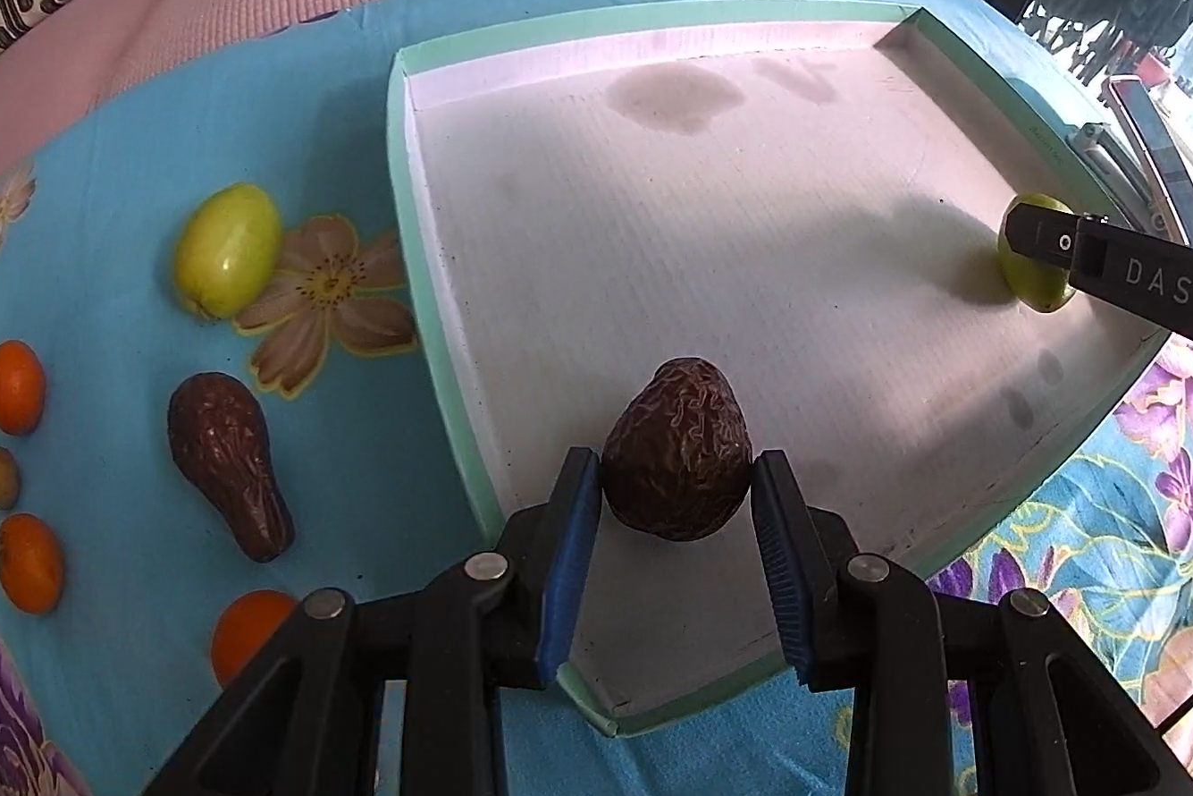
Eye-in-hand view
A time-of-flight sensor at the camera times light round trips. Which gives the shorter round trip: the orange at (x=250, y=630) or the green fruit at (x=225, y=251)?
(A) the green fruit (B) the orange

B

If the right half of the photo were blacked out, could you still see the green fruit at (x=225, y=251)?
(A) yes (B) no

A

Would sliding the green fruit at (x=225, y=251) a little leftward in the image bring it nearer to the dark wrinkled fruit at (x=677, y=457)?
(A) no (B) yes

A

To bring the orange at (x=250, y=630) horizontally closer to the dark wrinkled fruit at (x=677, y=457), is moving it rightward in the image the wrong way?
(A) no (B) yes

A

